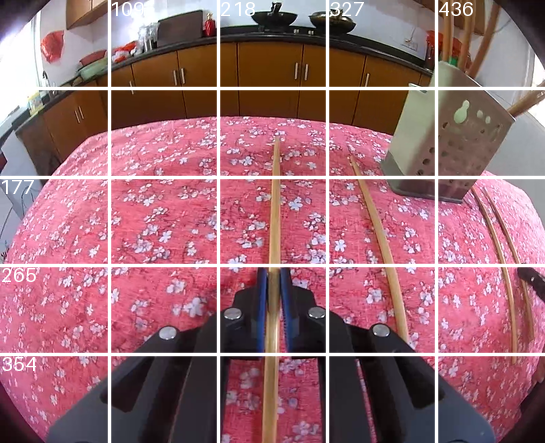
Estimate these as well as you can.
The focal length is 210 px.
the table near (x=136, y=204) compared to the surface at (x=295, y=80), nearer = table near (x=136, y=204)
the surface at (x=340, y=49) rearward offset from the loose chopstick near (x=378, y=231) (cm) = 71
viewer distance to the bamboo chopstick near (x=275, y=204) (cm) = 17
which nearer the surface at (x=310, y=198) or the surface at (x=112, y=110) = surface at (x=310, y=198)
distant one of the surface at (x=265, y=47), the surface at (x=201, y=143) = surface at (x=265, y=47)
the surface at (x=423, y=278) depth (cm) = 13
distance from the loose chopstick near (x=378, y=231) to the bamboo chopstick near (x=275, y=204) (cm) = 9
